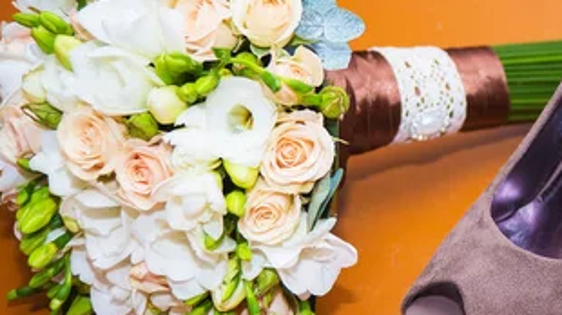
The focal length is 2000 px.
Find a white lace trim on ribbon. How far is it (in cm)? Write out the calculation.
Position in the image: (426, 93)
Endpoints: (414, 47), (439, 134)
Span in the image = √((439 - 414)² + (134 - 47)²) = 91 px
Physical span ≈ 4.1 cm
Distance from the camera = focal length · physical span / span in the image = 2000 · 4.1 / 91 = 90.1 cm
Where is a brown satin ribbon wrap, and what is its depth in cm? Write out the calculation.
Position in the image: (387, 96)
Endpoints: (348, 105), (506, 84)
Span in the image = √((506 - 348)² + (105 - 84)²) = 159 px
Physical span ≈ 7.1 cm
Distance from the camera = focal length · physical span / span in the image = 2000 · 7.1 / 159 = 89.3 cm
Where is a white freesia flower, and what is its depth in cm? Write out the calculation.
Position in the image: (225, 125)
Endpoints: (174, 154), (272, 100)
Span in the image = √((272 - 174)² + (154 - 100)²) = 112 px
Physical span ≈ 4.3 cm
Distance from the camera = focal length · physical span / span in the image = 2000 · 4.3 / 112 = 76.8 cm
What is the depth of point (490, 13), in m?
1.04
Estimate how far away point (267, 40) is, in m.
0.78
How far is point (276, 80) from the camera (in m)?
0.77
